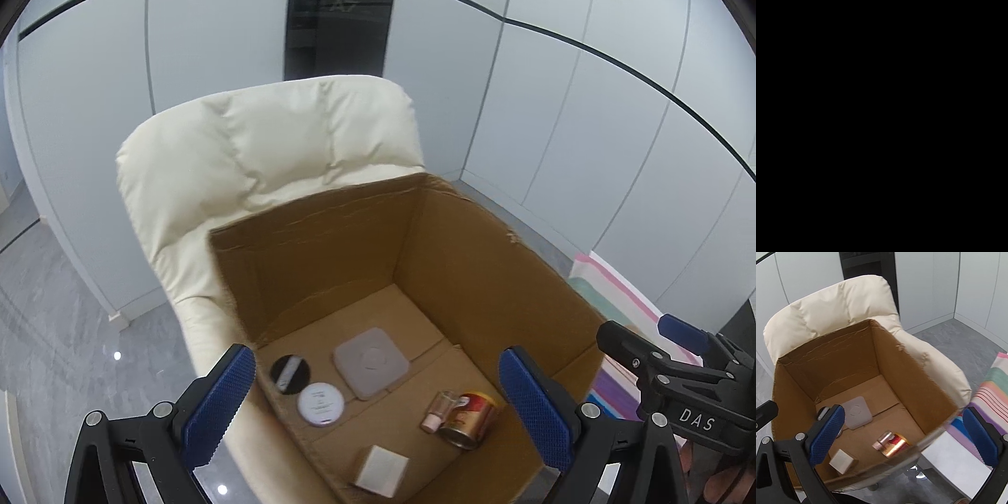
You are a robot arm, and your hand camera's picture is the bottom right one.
Need depth of the spot at (982,299) from the camera. A rough figure will do.
Answer: 930 mm, roughly.
Check: the spot at (995,353) nearer than 2000 mm to camera?
Answer: yes
Work out how far the spot at (812,300) is from the camera's viewpoint. A rough figure will do.
Answer: 410 mm from the camera.
Estimate the depth separation of the spot at (974,361) relative to the spot at (884,444). A rough figure will do.
Answer: 659 mm, approximately.
